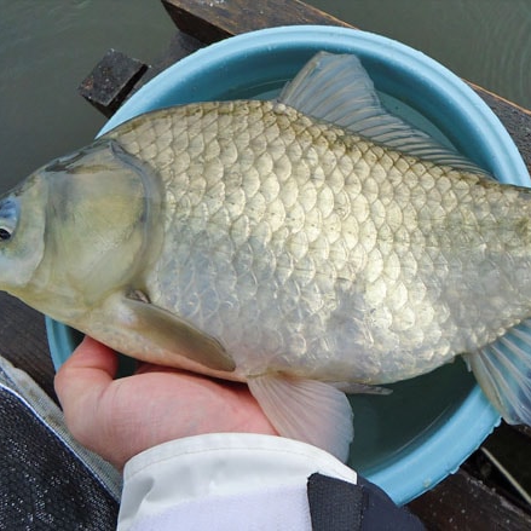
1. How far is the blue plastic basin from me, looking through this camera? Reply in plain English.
It's about 18.4 inches away.
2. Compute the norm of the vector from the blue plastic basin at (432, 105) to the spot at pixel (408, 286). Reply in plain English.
Just about 5.3 inches.
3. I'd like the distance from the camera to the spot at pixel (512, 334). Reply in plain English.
Roughly 15.7 inches from the viewpoint.
